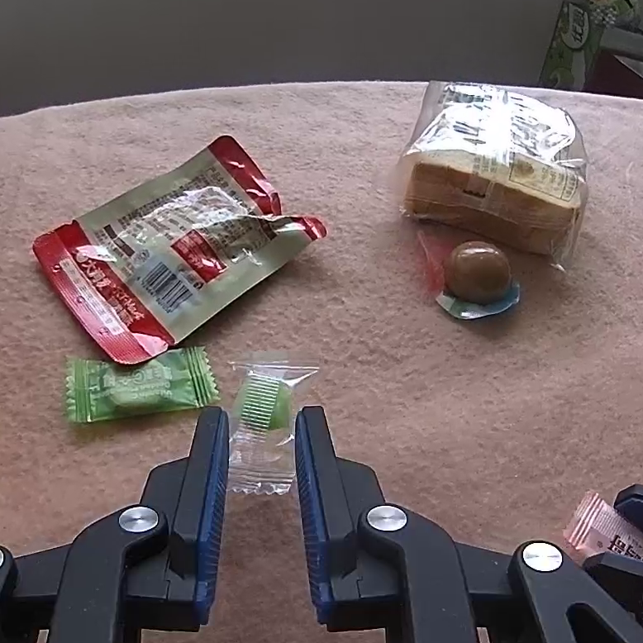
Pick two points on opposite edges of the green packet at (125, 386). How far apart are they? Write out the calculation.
Physical size ≈ 4.8 cm
Edge pixels: (64, 393), (214, 377)
Size in pixels = √((214 − 64)² + (393 − 377)²) = 151 px
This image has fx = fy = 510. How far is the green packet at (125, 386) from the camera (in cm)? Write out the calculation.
Distance from the camera = focal length × physical size ÷ size in pixels = 510 × 4.8 ÷ 151 = 16.2 cm
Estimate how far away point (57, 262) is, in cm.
19.0
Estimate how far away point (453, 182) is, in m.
0.201
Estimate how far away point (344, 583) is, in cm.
6.8
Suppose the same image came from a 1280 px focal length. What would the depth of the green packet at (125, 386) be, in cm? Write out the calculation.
Distance from the camera = focal length × physical size ÷ size in pixels = 1280 × 4.8 ÷ 151 = 40.7 cm
